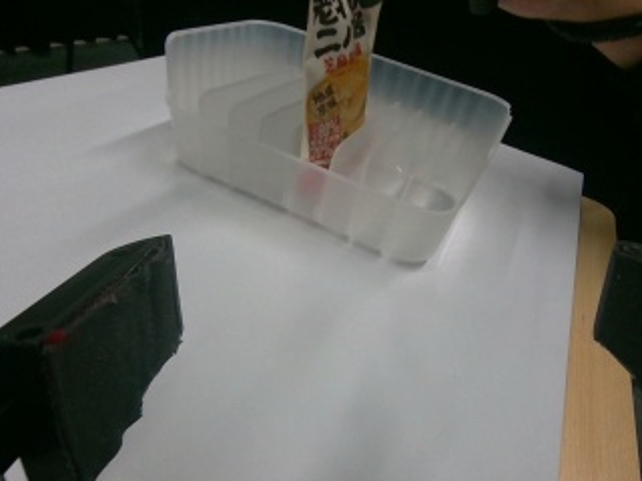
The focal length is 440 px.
viewer distance to the spot at (x=552, y=187):
44.2 centimeters
straight-line distance the spot at (x=360, y=405) to the bin seen at (x=394, y=223):
11.6 centimeters
the spot at (x=87, y=157) distance from lens:
33.6 centimeters
the bin seen at (x=394, y=223) camera range:
27.4 centimeters
the spot at (x=109, y=163) depth value:
33.5 centimeters
far object the spot at (x=145, y=401) vs the spot at (x=370, y=359):
The spot at (x=370, y=359)
